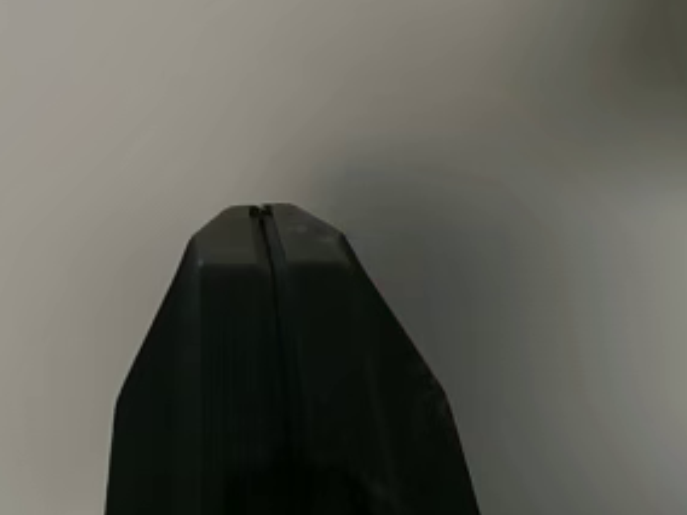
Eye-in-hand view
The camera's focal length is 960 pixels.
Looking at the spot at pixel [267, 262] and the spot at pixel [666, 105], the one further back is the spot at pixel [666, 105].
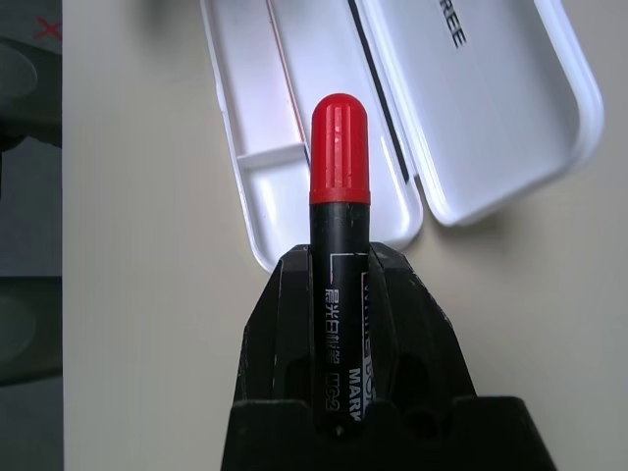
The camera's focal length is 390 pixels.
Looking at the spot at pixel [271, 185] and the spot at pixel [527, 439], the one further back is the spot at pixel [271, 185].
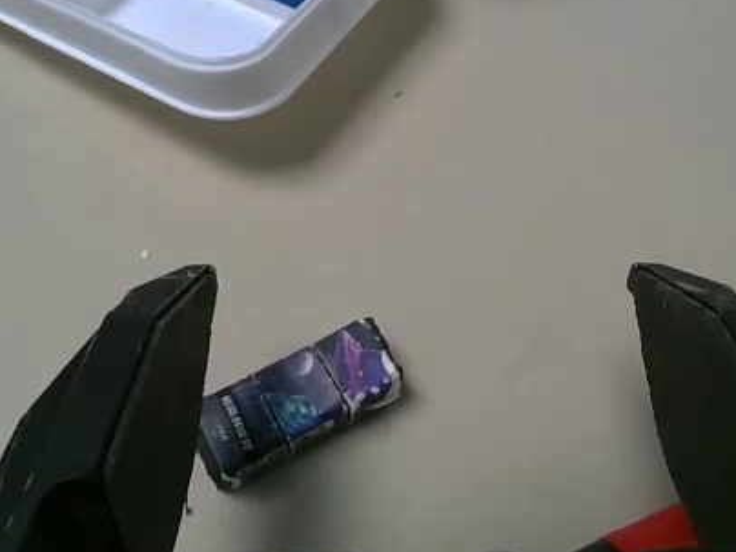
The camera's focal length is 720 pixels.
Looking at the small dark block at [301, 399] and the spot at pixel [90, 112], the one further back is the spot at pixel [90, 112].
